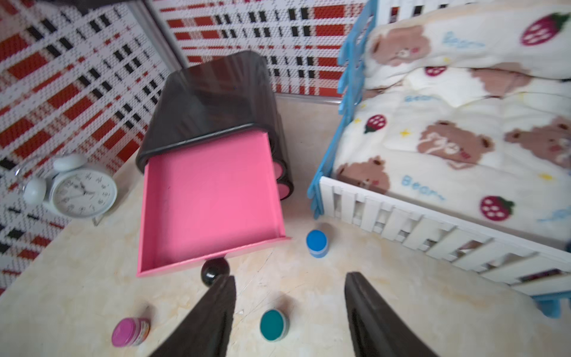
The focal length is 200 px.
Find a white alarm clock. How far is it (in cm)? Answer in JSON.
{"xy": [79, 189], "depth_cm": 41.4}
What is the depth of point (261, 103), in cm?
27.8
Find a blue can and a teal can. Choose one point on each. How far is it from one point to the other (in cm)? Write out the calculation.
Blue can: pixel (317, 243), depth ≈ 30.0 cm
Teal can: pixel (274, 325), depth ≈ 25.7 cm
Offset in the image plane ≈ 10.5 cm
Depth offset = 30.0 - 25.7 = 4.3 cm
Distance = sqrt(offset in the image plane^2 + depth offset^2) = sqrt(10.5^2 + 4.3^2) = 11.3 cm
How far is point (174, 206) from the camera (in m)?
0.276
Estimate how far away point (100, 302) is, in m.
0.354
